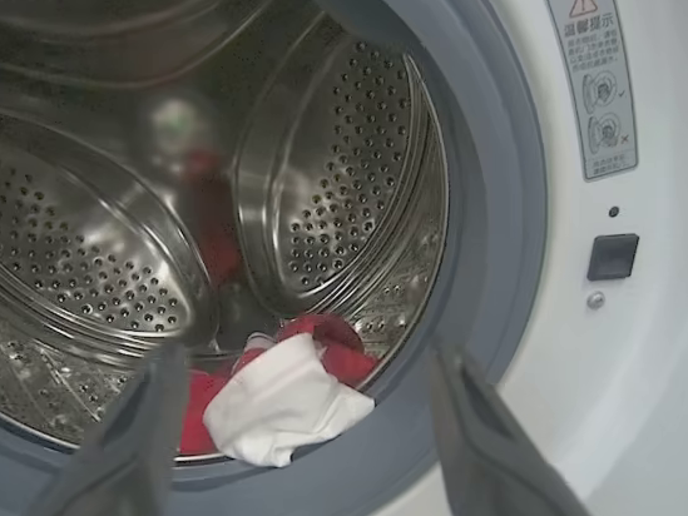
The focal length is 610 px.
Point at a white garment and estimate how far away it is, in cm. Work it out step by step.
Position in the image: (280, 408)
Edge pixels: (252, 360), (307, 443)
Size in pixels = √((307 − 252)² + (443 − 360)²) = 100 px
Actual size ≈ 6.1 cm
Depth = focal length × actual size / size in pixels = 610 × 6.1 / 100 = 37.2 cm
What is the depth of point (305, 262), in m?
0.61
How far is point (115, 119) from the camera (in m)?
0.53
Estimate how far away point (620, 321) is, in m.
0.30
